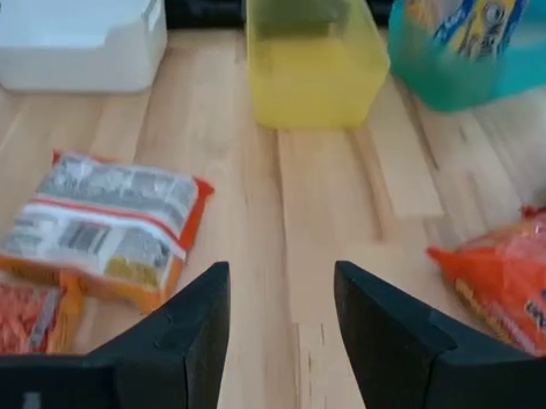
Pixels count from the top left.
Check whether the width of the orange-red packet located at 110,216 is under 20 cm. Format: JSON
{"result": true}
what depth is the orange-red packet located at 110,216 at
Measure in centimeters. Roughly is fine. Format: JSON
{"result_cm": 27}
